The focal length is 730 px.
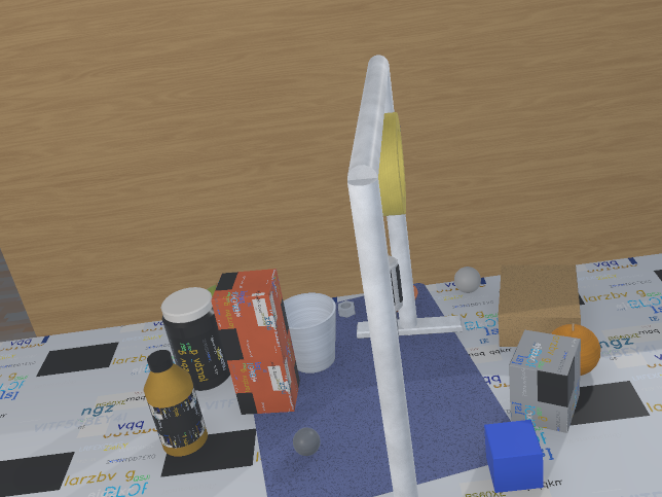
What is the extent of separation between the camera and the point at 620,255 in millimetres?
1562

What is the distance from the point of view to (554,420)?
2.932 feet

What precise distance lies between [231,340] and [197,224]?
60.1 cm

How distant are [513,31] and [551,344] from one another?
0.669m

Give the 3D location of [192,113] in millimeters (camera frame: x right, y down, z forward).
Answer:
(-263, -256, 1396)

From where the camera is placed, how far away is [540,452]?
2.639 feet

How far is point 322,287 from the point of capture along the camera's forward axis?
5.211 feet

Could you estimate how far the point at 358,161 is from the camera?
628 mm

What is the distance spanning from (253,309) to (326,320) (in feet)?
0.454

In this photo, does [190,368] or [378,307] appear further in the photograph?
[190,368]

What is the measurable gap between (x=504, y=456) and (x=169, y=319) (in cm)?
48.2

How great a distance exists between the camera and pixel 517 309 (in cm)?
104.2

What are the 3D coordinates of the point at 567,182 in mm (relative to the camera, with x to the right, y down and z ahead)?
(480, -133, 1477)

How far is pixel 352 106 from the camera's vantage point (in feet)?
4.571

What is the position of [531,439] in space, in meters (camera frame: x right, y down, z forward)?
(0.225, 0.214, 0.822)

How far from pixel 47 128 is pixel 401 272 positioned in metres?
0.775

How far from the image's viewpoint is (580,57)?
1354mm

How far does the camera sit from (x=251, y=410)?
1.009 meters

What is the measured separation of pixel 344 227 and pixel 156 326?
459mm
